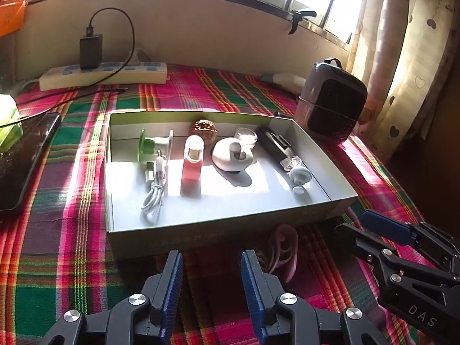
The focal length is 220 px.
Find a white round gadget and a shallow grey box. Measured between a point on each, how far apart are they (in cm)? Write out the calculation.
White round gadget: pixel (233, 156), depth ≈ 22.1 cm
Shallow grey box: pixel (211, 232), depth ≈ 14.9 cm
Offset in the image plane ≈ 6.9 cm
Depth offset = 22.1 - 14.9 = 7.2 cm
Total distance = √(offset in the image plane² + depth offset²) = √(6.9² + 7.2²) = 10.0 cm
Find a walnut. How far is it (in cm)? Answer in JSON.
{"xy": [204, 127], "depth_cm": 23.0}
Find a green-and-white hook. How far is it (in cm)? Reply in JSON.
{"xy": [154, 143], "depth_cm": 19.5}
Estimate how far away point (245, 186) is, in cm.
22.1
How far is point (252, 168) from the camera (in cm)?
24.3
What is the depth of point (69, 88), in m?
0.303
